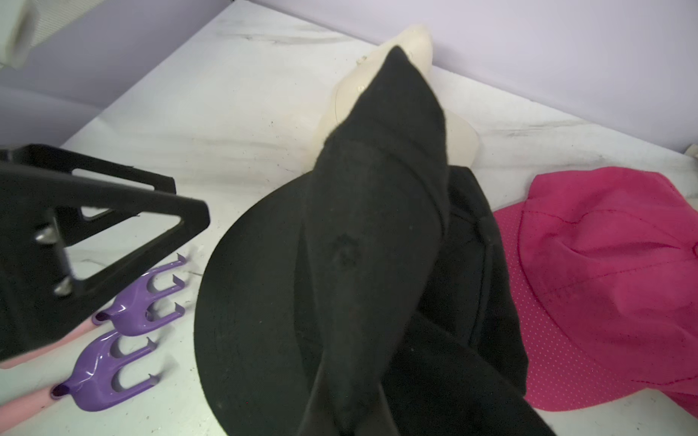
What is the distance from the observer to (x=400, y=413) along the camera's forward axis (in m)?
0.10

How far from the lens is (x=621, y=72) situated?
31.2cm

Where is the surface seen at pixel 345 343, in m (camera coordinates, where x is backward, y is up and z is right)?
(-0.066, -0.030, -0.001)

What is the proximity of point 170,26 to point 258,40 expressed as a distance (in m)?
0.20

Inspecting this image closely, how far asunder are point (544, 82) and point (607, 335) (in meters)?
0.32

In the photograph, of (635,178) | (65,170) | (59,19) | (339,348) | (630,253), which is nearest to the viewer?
(339,348)

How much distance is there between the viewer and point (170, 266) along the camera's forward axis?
1.028 feet

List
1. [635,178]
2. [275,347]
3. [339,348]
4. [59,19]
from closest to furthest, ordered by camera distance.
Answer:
1. [339,348]
2. [275,347]
3. [635,178]
4. [59,19]

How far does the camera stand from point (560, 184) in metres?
0.29

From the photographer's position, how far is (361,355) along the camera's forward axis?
2.60 inches

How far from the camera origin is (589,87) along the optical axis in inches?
13.43

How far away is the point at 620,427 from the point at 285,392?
29.1cm

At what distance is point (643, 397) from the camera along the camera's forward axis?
0.23 m

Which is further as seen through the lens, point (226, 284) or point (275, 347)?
point (226, 284)

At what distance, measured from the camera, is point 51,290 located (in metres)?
0.10

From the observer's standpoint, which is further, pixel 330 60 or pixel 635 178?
pixel 330 60

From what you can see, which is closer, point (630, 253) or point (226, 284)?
point (226, 284)

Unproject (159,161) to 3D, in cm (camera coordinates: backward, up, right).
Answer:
(-38.7, 8.1, -29.4)

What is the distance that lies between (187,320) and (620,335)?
408 mm

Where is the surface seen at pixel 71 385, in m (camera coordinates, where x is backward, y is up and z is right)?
(-0.264, -0.165, -0.293)

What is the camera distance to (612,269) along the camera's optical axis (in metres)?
0.21

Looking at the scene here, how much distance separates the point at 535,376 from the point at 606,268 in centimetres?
10.5
